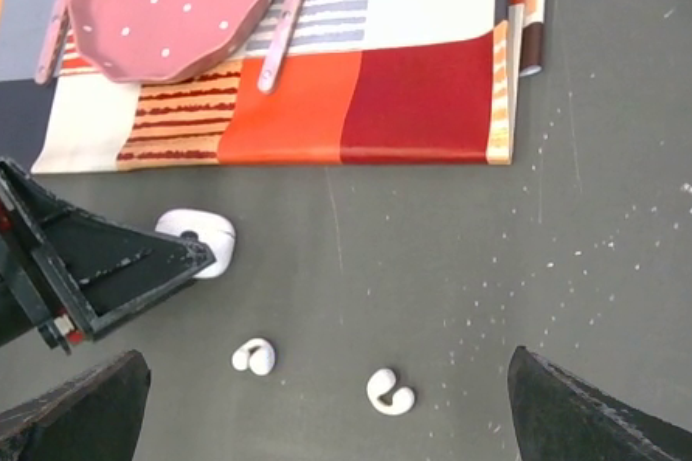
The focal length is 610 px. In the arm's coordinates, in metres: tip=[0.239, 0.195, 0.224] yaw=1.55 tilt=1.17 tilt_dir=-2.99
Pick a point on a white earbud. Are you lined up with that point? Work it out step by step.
White earbud: pixel (258, 357)
Spot straight below the gripper: (475, 409)
Gap right in the image ≈ -0.131 m
Gap up in the image ≈ 0.033 m
Image right, in the arm's axes = (cos(yaw), sin(yaw)) = (cos(1.55), sin(1.55)) = (0.021, 1.000)
Image up, in the arm's axes = (-sin(yaw), cos(yaw)) = (-1.000, 0.021)
Move = gap right · image right + gap up · image up = -0.131 · (0.021, 1.000) + 0.033 · (-1.000, 0.021) = (-0.036, -0.130) m
Target = tip + move = (0.239, 0.195) + (-0.036, -0.130) = (0.203, 0.065) m
Length of the move = √((-0.036)² + (-0.130)²) = 0.135 m
Lined up (within 0.02 m)? 0.135 ≥ 0.02, so no
